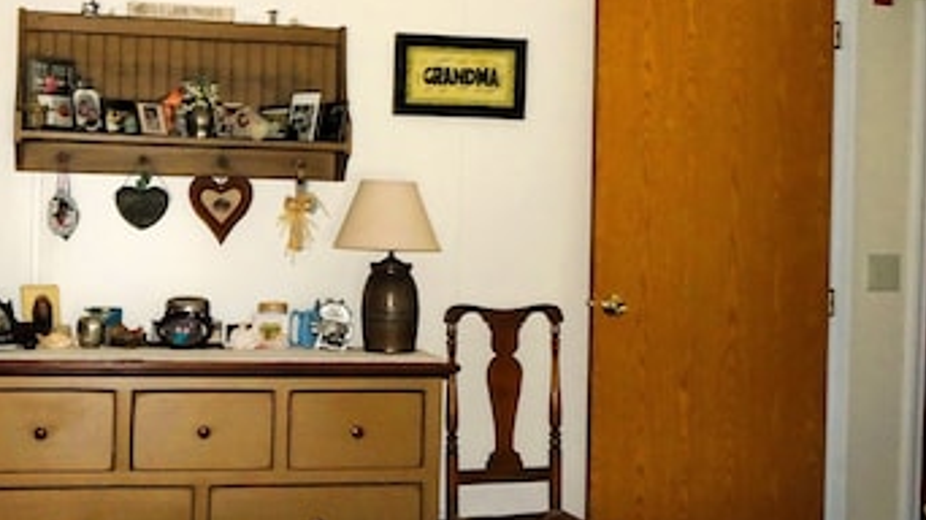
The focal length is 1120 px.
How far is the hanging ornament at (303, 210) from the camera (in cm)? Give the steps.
Edges: (308, 180), (288, 253)
Physical span: about 22.7 cm
Apparent span = sqrt((308 - 288)^2 + (253 - 180)^2) = 76 px
Depth = focal length * physical span / apparent span = 1120 * 22.7 / 76 = 334.5 cm
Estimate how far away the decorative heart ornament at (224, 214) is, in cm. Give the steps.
Edges: (222, 176), (222, 244)
Physical span: about 20.1 cm
Apparent span = 244 - 176 = 68 px
Depth = focal length * physical span / apparent span = 1120 * 20.1 / 68 = 331.1 cm
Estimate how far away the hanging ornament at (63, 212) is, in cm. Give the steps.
Edges: (63, 174), (63, 241)
Physical span: about 19.2 cm
Apparent span = 241 - 174 = 67 px
Depth = focal length * physical span / apparent span = 1120 * 19.2 / 67 = 321.0 cm
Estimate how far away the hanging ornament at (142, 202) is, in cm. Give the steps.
Edges: (120, 184), (159, 223)
Physical span: about 16.0 cm
Apparent span = sqrt((159 - 120)^2 + (223 - 184)^2) = 55 px
Depth = focal length * physical span / apparent span = 1120 * 16.0 / 55 = 325.8 cm
